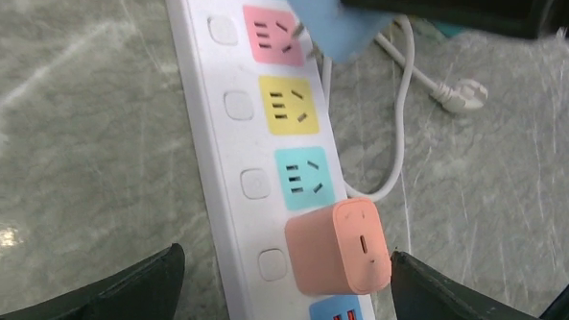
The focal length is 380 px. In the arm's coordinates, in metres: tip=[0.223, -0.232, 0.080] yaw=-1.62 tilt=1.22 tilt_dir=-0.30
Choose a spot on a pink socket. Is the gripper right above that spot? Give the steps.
Pink socket: at (272, 36)
Going straight down, the gripper lands at: (243, 266)
Gap right in the picture ≈ 0.007 m
Gap up in the picture ≈ 0.129 m
Picture right, in the arm's axes = (cos(yaw), sin(yaw)) = (cos(-1.62), sin(-1.62)) = (-0.049, -0.999)
Picture up, in the arm's axes = (-sin(yaw), cos(yaw)) = (0.999, -0.049)
Move = gap right × picture right + gap up × picture up = 0.007 × (-0.049, -0.999) + 0.129 × (0.999, -0.049) = (0.129, -0.013) m
Target = tip + move = (0.223, -0.232) + (0.129, -0.013) = (0.352, -0.245) m
Distance to move = √(0.129² + (-0.013)²) = 0.130 m
Lined up (within 0.02 m)? 0.130 ≥ 0.02, so no
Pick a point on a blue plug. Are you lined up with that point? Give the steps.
Blue plug: at (331, 23)
Going straight down, the gripper lands at: (243, 266)
Gap right in the picture ≈ 0.004 m
Gap up in the picture ≈ 0.094 m
Picture right, in the arm's axes = (cos(yaw), sin(yaw)) = (cos(-1.62), sin(-1.62)) = (-0.049, -0.999)
Picture up, in the arm's axes = (-sin(yaw), cos(yaw)) = (0.999, -0.049)
Move = gap right × picture right + gap up × picture up = 0.004 × (-0.049, -0.999) + 0.094 × (0.999, -0.049) = (0.094, -0.009) m
Target = tip + move = (0.223, -0.232) + (0.094, -0.009) = (0.317, -0.241) m
Distance to move = √(0.094² + (-0.009)²) = 0.094 m
Lined up (within 0.02 m)? 0.094 ≥ 0.02, so no
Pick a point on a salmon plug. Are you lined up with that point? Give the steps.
Salmon plug: at (340, 248)
Going straight down, the gripper lands at: (243, 266)
Gap right in the picture ≈ 0.024 m
Gap up in the picture ≈ 0.005 m
Picture right, in the arm's axes = (cos(yaw), sin(yaw)) = (cos(-1.62), sin(-1.62)) = (-0.049, -0.999)
Picture up, in the arm's axes = (-sin(yaw), cos(yaw)) = (0.999, -0.049)
Move = gap right × picture right + gap up × picture up = 0.024 × (-0.049, -0.999) + 0.005 × (0.999, -0.049) = (0.004, -0.024) m
Target = tip + move = (0.223, -0.232) + (0.004, -0.024) = (0.227, -0.256) m
Distance to move = √(0.004² + (-0.024)²) = 0.024 m
Lined up (within 0.02 m)? 0.024 ≥ 0.02, so no
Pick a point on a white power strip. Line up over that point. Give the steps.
White power strip: at (211, 143)
Going straight down, the gripper lands at: (243, 266)
Gap right in the picture ≈ -0.021 m
Gap up in the picture ≈ 0.059 m
Picture right, in the arm's axes = (cos(yaw), sin(yaw)) = (cos(-1.62), sin(-1.62)) = (-0.049, -0.999)
Picture up, in the arm's axes = (-sin(yaw), cos(yaw)) = (0.999, -0.049)
Move = gap right × picture right + gap up × picture up = -0.021 × (-0.049, -0.999) + 0.059 × (0.999, -0.049) = (0.060, 0.018) m
Target = tip + move = (0.223, -0.232) + (0.060, 0.018) = (0.283, -0.214) m
Distance to move = √(0.060² + 0.018²) = 0.063 m
Lined up to begin with (within 0.02 m)? 0.063 ≥ 0.02, so no
